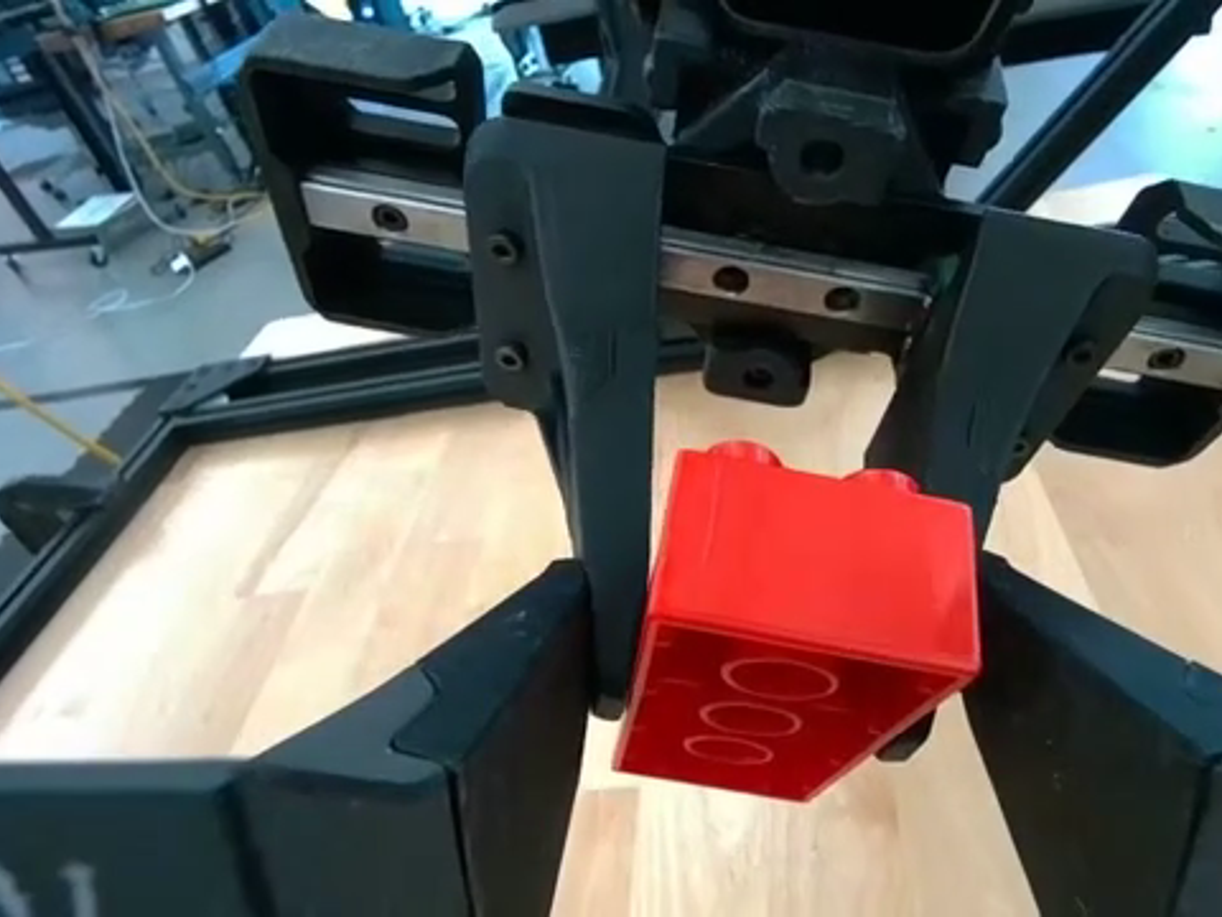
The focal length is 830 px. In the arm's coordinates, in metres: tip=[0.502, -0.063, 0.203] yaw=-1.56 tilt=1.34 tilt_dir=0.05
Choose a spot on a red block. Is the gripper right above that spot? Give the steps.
Red block: at (795, 620)
Where the gripper would land: (770, 609)
Error right in the picture ~ 0.003 m
Error up in the picture ~ -0.017 m
Picture right, in the arm's axes = (cos(yaw), sin(yaw)) = (cos(-1.56), sin(-1.56)) = (0.011, -1.000)
Picture up, in the arm's axes = (-sin(yaw), cos(yaw)) = (1.000, 0.011)
Move = error right * picture right + error up * picture up = 0.003 * (0.011, -1.000) + (-0.017) * (1.000, 0.011) = (-0.017, -0.003) m
Target = tip + move = (0.502, -0.063) + (-0.017, -0.003) = (0.485, -0.066) m
Distance to move = sqrt((-0.017)**2 + (-0.003)**2) = 0.017 m
Lined up (within 0.02 m)? 0.017 < 0.02, so yes
